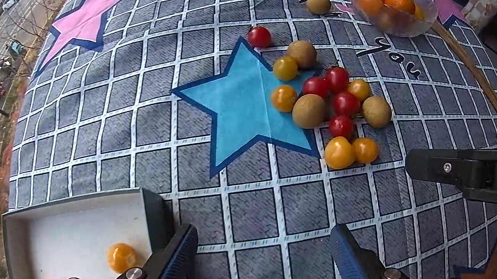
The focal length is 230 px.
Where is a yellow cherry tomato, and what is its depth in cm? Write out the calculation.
Pixel: (337, 152)
Edges: (339, 136), (339, 169)
Size in pixels = 169 - 136 = 33 px
Physical size ≈ 2.4 cm
Depth = focal length · physical size / size in pixels = 230 · 2.4 / 33 = 16.7 cm
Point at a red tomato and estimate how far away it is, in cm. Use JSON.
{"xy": [317, 85], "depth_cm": 18.3}
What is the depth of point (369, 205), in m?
0.177
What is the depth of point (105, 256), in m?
0.158
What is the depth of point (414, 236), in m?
0.170
